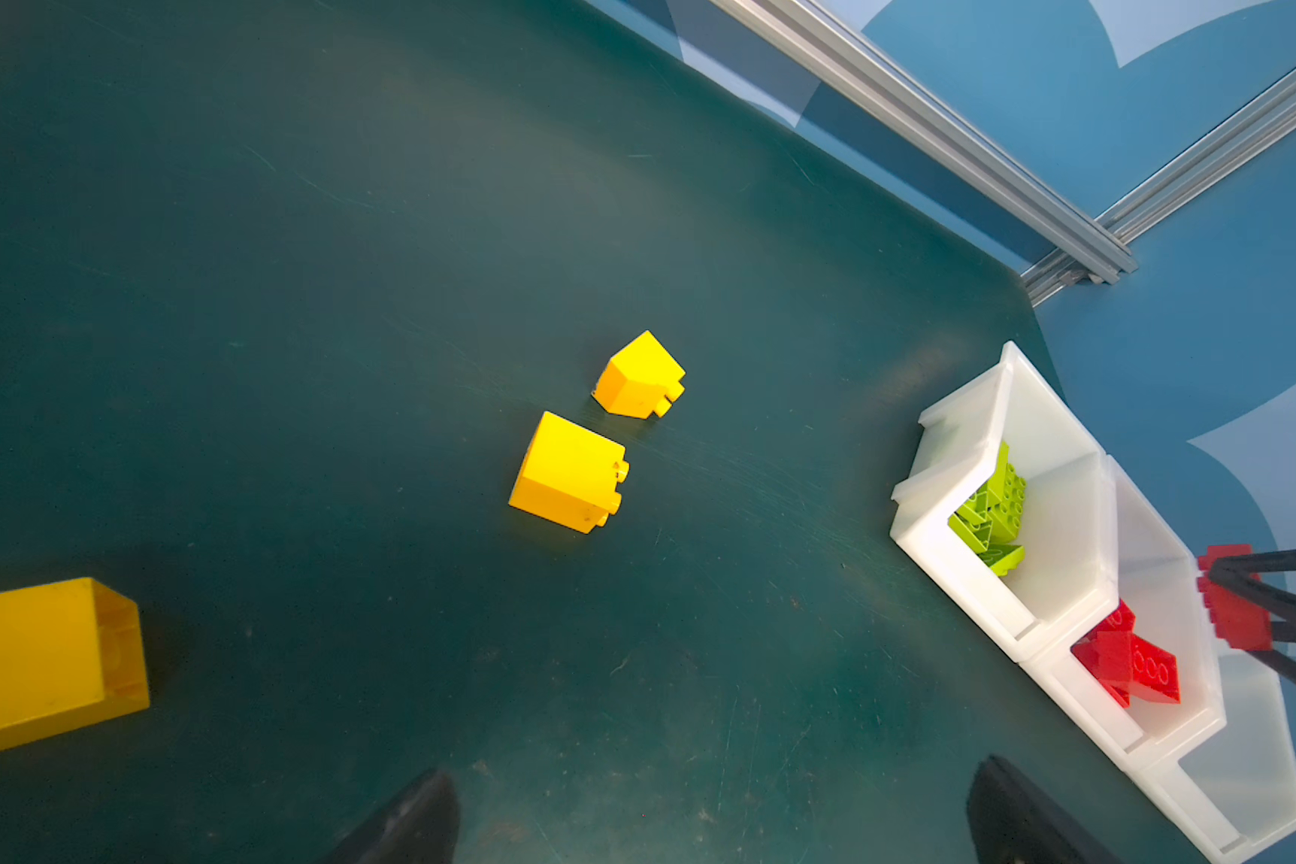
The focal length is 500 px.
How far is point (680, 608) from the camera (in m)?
0.25
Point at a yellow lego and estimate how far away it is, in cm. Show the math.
Pixel: (575, 465)
Endpoints: (524, 457), (615, 491)
Span in pixels = √((615 - 524)² + (491 - 457)²) = 97 px
Physical span ≈ 4.0 cm
Distance = focal length · physical span / span in pixels = 500 · 4.0 / 97 = 20.6 cm
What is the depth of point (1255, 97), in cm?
48.2
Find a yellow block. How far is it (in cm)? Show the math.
Pixel: (640, 386)
Endpoints: (608, 412), (670, 356)
Span in pixels = √((670 - 608)² + (412 - 356)²) = 84 px
Physical span ≈ 4.2 cm
Distance = focal length · physical span / span in pixels = 500 · 4.2 / 84 = 25.0 cm
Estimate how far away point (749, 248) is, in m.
0.38
